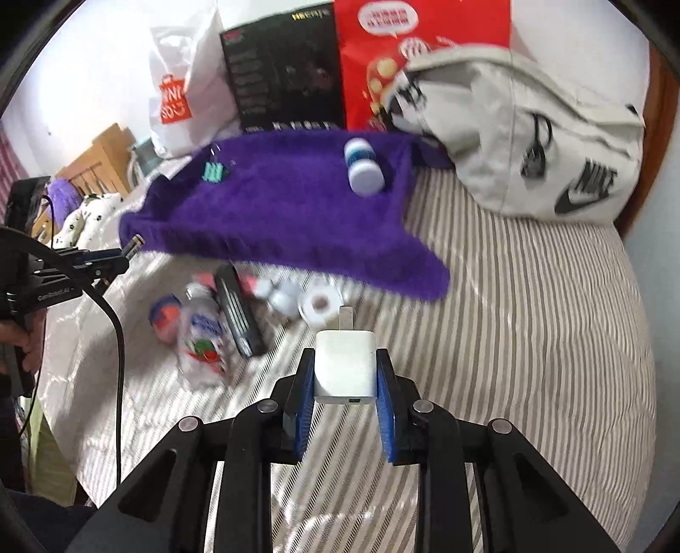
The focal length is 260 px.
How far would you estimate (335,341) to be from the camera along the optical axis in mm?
107

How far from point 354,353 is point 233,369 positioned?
0.119 m

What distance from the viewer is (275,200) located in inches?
10.99

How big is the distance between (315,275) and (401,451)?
0.566 feet

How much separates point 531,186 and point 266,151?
0.350 meters

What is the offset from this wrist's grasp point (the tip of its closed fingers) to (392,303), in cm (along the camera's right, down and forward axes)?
(3.5, -2.6, 6.9)

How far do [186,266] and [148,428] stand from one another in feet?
0.555

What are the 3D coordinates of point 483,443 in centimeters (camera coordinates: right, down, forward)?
(4.2, 4.6, 6.1)

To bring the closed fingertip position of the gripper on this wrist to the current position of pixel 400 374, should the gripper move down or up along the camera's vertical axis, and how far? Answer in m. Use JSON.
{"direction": "down", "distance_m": 0.021}

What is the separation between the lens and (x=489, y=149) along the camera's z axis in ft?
0.640

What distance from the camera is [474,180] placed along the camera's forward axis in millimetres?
241

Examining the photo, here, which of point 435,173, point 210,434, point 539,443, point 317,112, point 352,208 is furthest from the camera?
point 317,112

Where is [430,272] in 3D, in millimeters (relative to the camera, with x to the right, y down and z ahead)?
(64, -13, 188)

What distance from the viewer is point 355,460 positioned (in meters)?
0.137

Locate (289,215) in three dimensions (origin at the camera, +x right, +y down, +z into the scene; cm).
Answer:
(-5.8, -7.7, 26.1)

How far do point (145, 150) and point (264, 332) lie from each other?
621 millimetres

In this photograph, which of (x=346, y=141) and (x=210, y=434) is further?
(x=346, y=141)

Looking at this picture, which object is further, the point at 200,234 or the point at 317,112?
the point at 317,112

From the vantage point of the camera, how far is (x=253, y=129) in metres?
0.411

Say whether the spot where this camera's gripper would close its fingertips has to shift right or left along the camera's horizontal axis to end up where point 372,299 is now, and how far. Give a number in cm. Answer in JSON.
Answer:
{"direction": "right", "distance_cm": 2.0}

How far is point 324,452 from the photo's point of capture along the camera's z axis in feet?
0.465

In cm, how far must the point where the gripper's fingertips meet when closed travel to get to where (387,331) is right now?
6.4

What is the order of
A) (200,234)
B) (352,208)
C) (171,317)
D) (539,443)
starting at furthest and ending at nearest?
(352,208), (200,234), (171,317), (539,443)

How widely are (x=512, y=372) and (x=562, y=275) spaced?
130 millimetres

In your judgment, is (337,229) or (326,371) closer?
(326,371)

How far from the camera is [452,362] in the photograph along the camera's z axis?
168 millimetres

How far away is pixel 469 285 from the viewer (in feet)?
0.661
